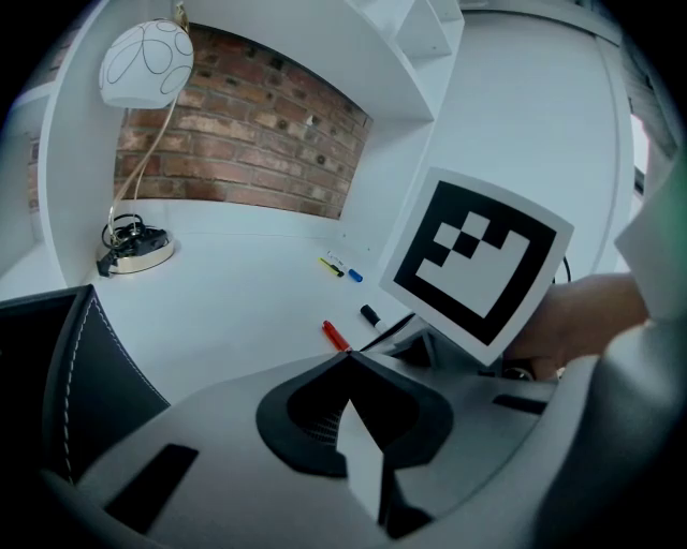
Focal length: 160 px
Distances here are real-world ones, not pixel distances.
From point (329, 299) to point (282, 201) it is 0.42 m.
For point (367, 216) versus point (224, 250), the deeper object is point (367, 216).
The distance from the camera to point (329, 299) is 0.27 m.
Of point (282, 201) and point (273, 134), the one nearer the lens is point (273, 134).
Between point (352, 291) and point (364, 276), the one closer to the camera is point (352, 291).
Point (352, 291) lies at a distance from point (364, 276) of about 0.10 m.
